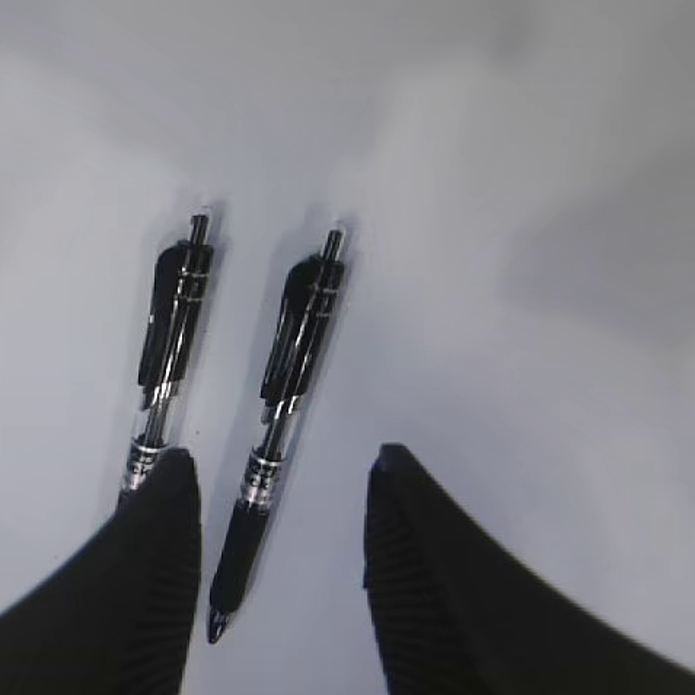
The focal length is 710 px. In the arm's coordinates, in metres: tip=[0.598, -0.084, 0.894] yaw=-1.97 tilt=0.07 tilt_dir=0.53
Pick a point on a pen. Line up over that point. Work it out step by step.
Pen: pixel (312, 286)
Where the gripper would land: (289, 281)
Gap right in the picture ≈ 0.006 m
Gap up in the picture ≈ -0.001 m
Picture right, in the arm's axes = (cos(yaw), sin(yaw)) = (cos(-1.97), sin(-1.97)) = (-0.389, -0.921)
Picture up, in the arm's axes = (-sin(yaw), cos(yaw)) = (0.921, -0.389)
Move = gap right × picture right + gap up × picture up = 0.006 × (-0.389, -0.921) + (-0.001) × (0.921, -0.389) = (-0.003, -0.005) m
New position = tip + move = (0.598, -0.084) + (-0.003, -0.005) = (0.595, -0.089) m
Distance to move = √((-0.003)² + (-0.005)²) = 0.006 m
Lined up before moving (within 0.02 m)? 0.006 < 0.02, so yes
